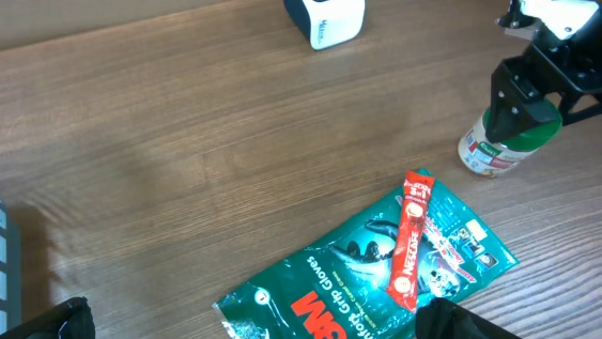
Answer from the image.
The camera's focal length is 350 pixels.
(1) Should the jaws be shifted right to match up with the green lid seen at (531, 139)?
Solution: Yes
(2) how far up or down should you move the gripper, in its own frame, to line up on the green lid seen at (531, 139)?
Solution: 0.030 m down
